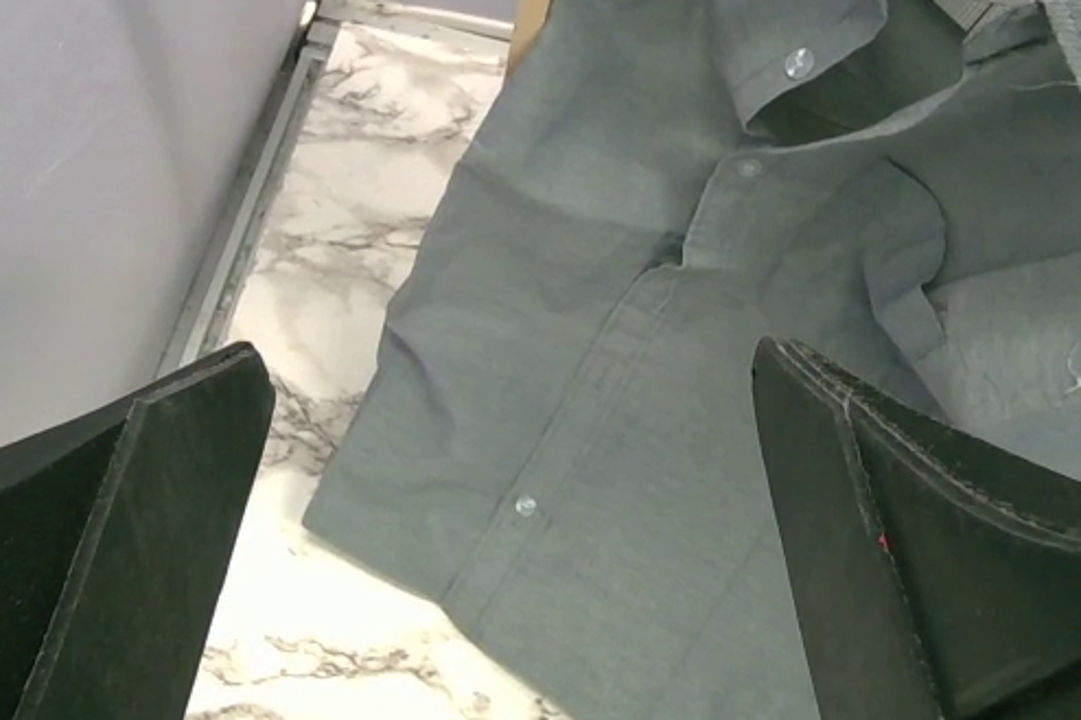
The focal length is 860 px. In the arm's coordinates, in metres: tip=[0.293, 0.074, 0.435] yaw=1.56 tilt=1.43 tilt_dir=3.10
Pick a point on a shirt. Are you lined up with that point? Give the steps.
Shirt: at (745, 143)
Where the gripper would land if lowered vertically: (403, 656)
Gap right in the image ~ 0.130 m
Gap up in the image ~ 0.187 m
Image right, in the arm's axes = (cos(yaw), sin(yaw)) = (cos(1.56), sin(1.56)) = (0.011, 1.000)
Image up, in the arm's axes = (-sin(yaw), cos(yaw)) = (-1.000, 0.011)
Move = gap right * image right + gap up * image up = 0.130 * (0.011, 1.000) + 0.187 * (-1.000, 0.011) = (-0.186, 0.132) m
Target = tip + move = (0.293, 0.074) + (-0.186, 0.132) = (0.107, 0.206) m
Distance to move = sqrt((-0.186)**2 + 0.132**2) = 0.228 m
Lined up (within 0.02 m)? 0.228 >= 0.02, so no
